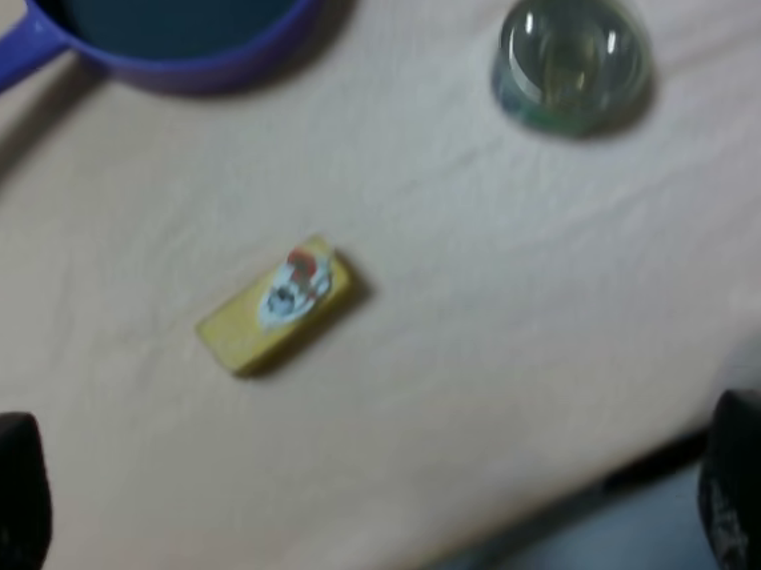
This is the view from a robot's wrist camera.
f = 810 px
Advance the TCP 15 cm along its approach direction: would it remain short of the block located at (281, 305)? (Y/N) Y
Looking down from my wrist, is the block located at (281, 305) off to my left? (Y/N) Y
